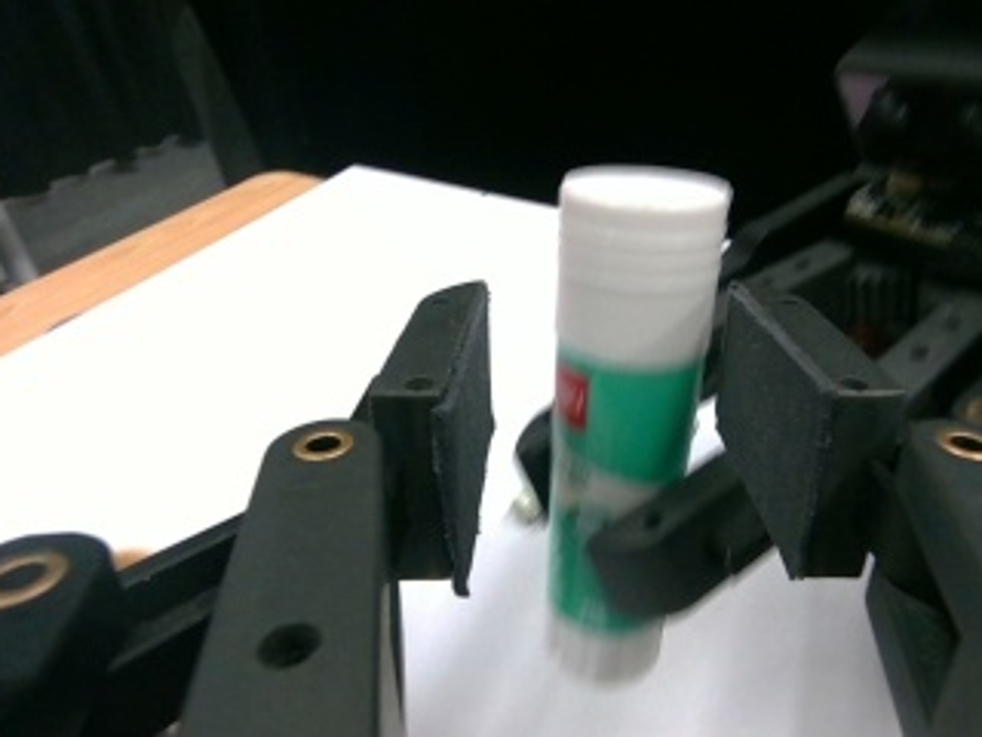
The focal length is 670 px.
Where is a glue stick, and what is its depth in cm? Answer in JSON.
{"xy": [645, 213], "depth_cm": 9.2}
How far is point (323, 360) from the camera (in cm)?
35.4
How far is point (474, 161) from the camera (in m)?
0.981
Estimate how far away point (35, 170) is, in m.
1.925
